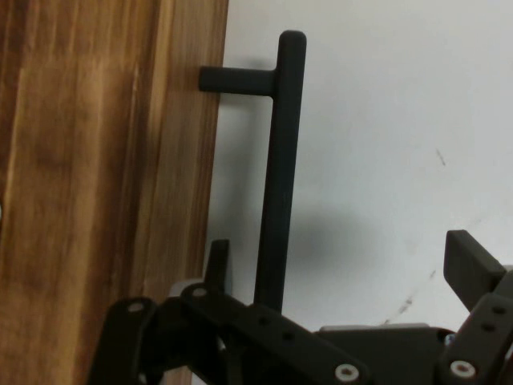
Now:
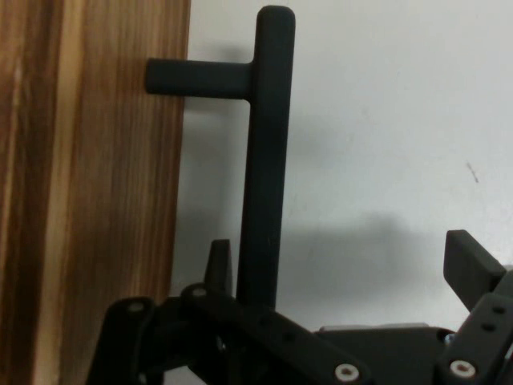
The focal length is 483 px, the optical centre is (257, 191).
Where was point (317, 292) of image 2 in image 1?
[318, 248]
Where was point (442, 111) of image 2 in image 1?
[418, 111]
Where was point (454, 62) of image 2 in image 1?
[430, 74]
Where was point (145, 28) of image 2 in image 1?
[200, 44]
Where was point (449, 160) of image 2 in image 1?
[423, 149]
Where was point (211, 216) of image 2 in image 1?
[238, 188]
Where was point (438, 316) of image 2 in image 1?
[411, 269]
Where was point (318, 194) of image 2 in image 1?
[321, 173]
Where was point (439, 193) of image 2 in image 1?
[415, 174]
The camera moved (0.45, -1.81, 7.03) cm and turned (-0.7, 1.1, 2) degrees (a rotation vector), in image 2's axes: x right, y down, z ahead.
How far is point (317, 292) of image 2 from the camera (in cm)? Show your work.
Same point in image 1: (318, 248)
Lens distortion: small
With the camera's turn undone = (318, 248) rotated by (0.7, -1.1, -2) degrees = (310, 240)
Parallax in y = 240 - 292 = -52 px
Pixels from centre = 240 - 191 = 49 px
Depth = (focal length * move down - pixels from centre * move ahead) / parallax = (483 * (-1.81) - 49 * 7.03) / (-52) = (-874.23 - 344.47) / (-52) = -1218.7 / (-52) = 23.4 cm
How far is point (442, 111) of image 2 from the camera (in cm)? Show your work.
Same point in image 1: (418, 111)
Lens distortion: small
With the camera's turn undone = (418, 111) rotated by (0.7, -1.1, -2) degrees = (405, 100)
Parallax in x = 405 - 442 = -37 px
Pixels from centre = 405 - 257 = 148 px
Depth = (focal length * move right - pixels from centre * move ahead) / parallax = (483 * 0.45 - 148 * 7.03) / (-37) = (217.35 - 1040.44) / (-37) = -823.09 / (-37) = 22.2 cm
